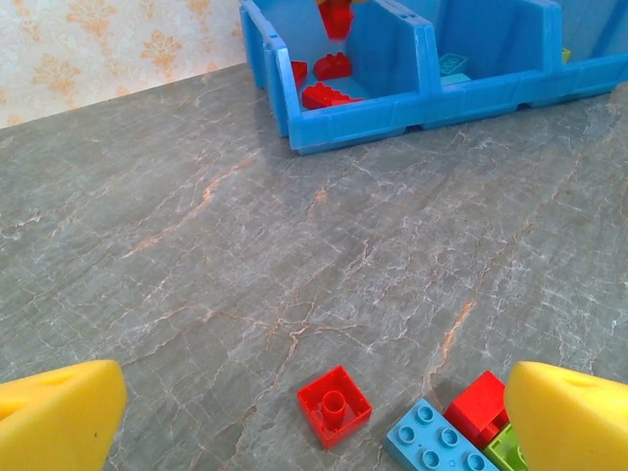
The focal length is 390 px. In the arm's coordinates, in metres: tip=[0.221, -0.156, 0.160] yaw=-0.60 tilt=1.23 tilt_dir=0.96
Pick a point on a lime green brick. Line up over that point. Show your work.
Lime green brick: at (502, 450)
Where the gripper would land: below the image
Gap right in the image ≈ 0.096 m
Gap up in the image ≈ 0.019 m
Image right, in the arm's axes = (cos(yaw), sin(yaw)) = (cos(-0.60), sin(-0.60)) = (0.825, -0.565)
Image up, in the arm's axes = (-sin(yaw), cos(yaw)) = (0.565, 0.825)
Move = gap right × image right + gap up × image up = 0.096 × (0.825, -0.565) + 0.019 × (0.565, 0.825) = (0.090, -0.039) m
New position = tip + move = (0.221, -0.156) + (0.090, -0.039) = (0.311, -0.195) m
Length of the move = √(0.090² + (-0.039)²) = 0.098 m
Lined up before moving (within 0.02 m)? 0.098 ≥ 0.02, so no
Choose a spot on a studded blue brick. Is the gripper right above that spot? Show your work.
Studded blue brick: at (424, 442)
Where the gripper would land: below the image
Gap right in the image ≈ 0.057 m
Gap up in the image ≈ 0.025 m
Image right, in the arm's axes = (cos(yaw), sin(yaw)) = (cos(-0.60), sin(-0.60)) = (0.825, -0.565)
Image up, in the arm's axes = (-sin(yaw), cos(yaw)) = (0.565, 0.825)
Move = gap right × image right + gap up × image up = 0.057 × (0.825, -0.565) + 0.025 × (0.565, 0.825) = (0.061, -0.012) m
New position = tip + move = (0.221, -0.156) + (0.061, -0.012) = (0.282, -0.168) m
Length of the move = √(0.061² + (-0.012)²) = 0.062 m
Lined up (within 0.02 m)? 0.062 ≥ 0.02, so no
